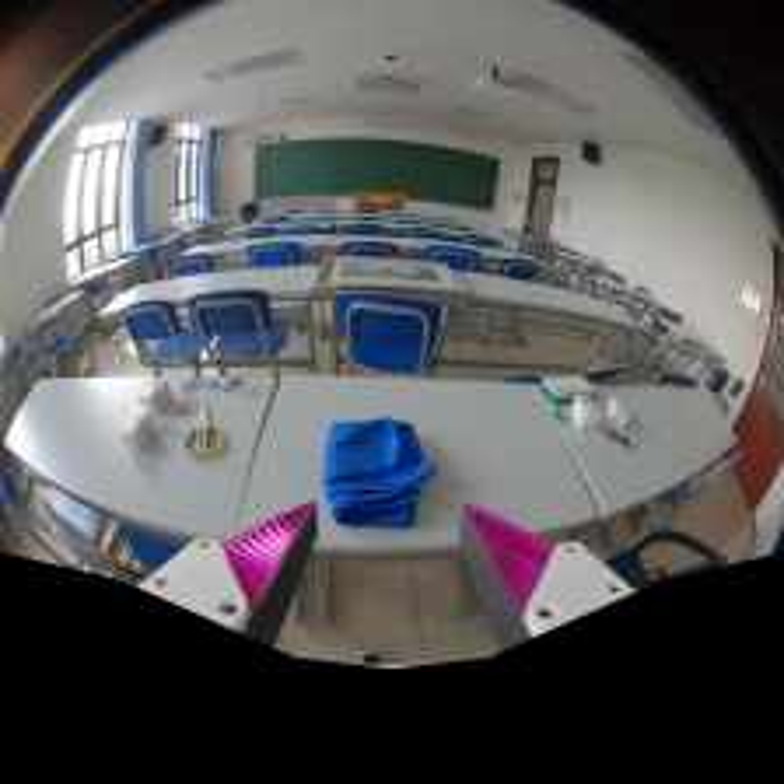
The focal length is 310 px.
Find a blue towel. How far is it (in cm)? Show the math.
Position in the image: (372, 470)
Edges: (327, 467), (428, 475)
Apparent size = √((428 - 327)² + (475 - 467)²) = 101 px
Physical size ≈ 15.0 cm
Depth = focal length · physical size / apparent size = 310 · 15.0 / 101 = 46.0 cm
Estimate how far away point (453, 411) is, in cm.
62.5
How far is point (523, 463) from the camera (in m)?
0.521
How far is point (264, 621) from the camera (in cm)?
6.6
